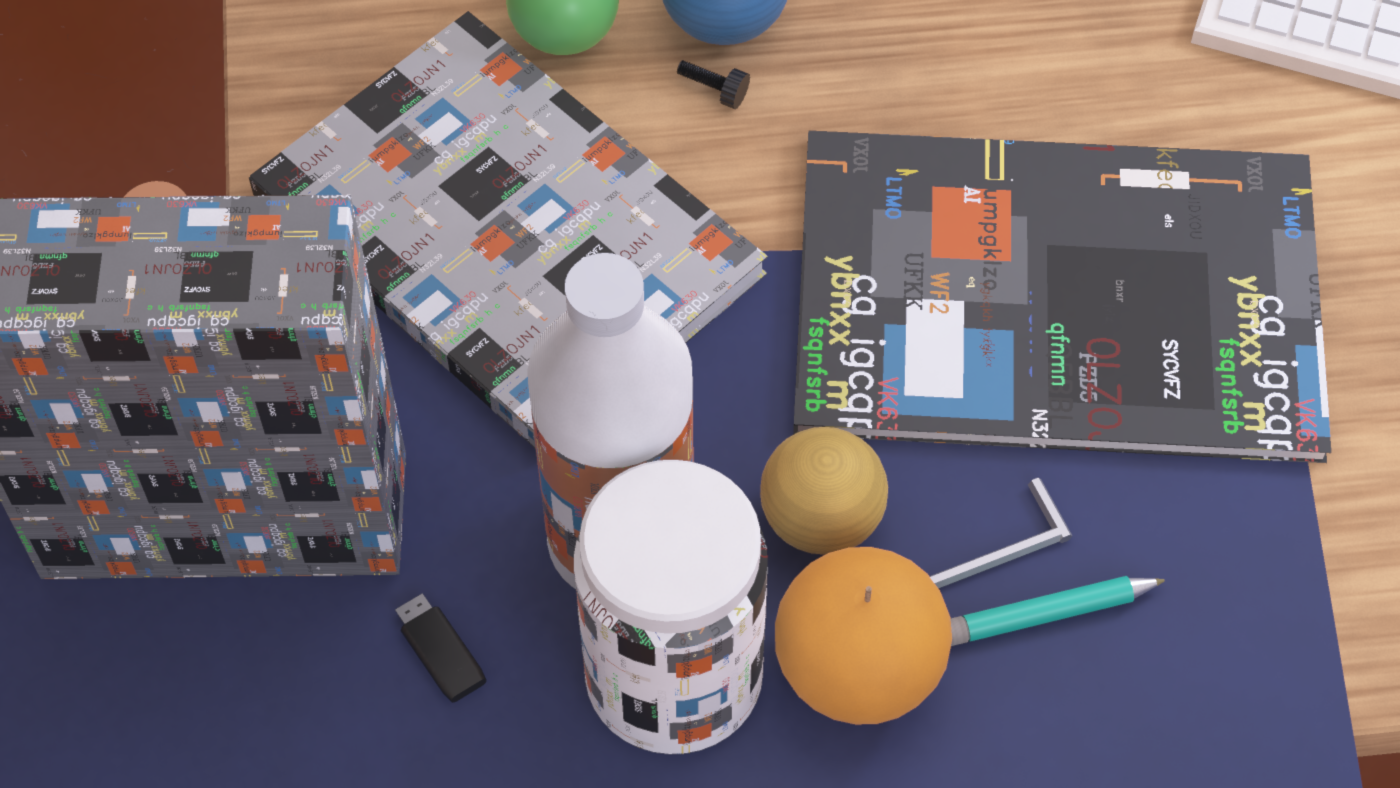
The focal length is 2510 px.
Prompt: Now find how far the ball at pixel <824, 490> is from the hex key at pixel <1016, 548>. Answer in millimeters.
Response: Approx. 100 mm

Prompt: Compute the depth of point <118, 496> in camera coordinates. Answer in millimeters.
Response: Approx. 1059 mm

Prompt: is point <606, 705> further away than 700 mm from cam
Yes or no?
Response: Yes

Prompt: Distance from the marker at pixel <1049, 608> to point <606, 705>? Answer in millimeters.
Response: Approx. 201 mm

Prompt: Where along the depth axis is the ball at pixel <824, 490>, counting from the camera? Answer in millimeters.
Response: Approx. 1087 mm

Prompt: what's the real distance the bottle at pixel <604, 395> to point <795, 606>
Answer in millimeters.
Response: Approx. 138 mm

